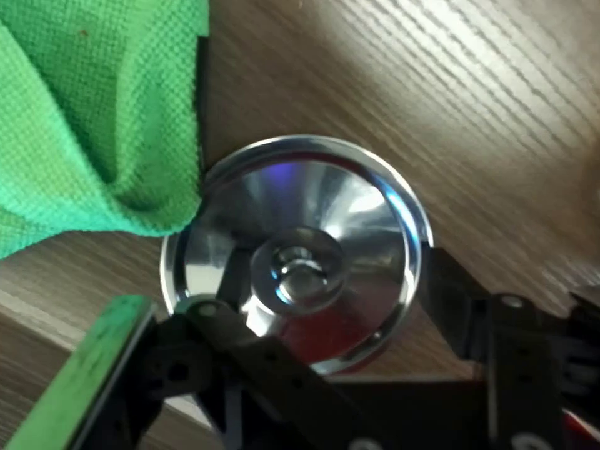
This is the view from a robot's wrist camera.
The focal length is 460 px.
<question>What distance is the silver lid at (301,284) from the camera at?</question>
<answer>I'd estimate 163 millimeters.</answer>
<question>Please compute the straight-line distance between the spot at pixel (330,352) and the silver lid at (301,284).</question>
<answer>35 millimeters or so.</answer>
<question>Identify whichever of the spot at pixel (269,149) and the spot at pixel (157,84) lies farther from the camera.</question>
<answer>Farther: the spot at pixel (269,149)</answer>
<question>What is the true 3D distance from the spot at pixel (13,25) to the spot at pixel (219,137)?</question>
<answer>Around 71 millimeters, point to point.</answer>
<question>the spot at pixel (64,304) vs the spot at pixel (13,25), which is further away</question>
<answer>I think the spot at pixel (64,304).</answer>
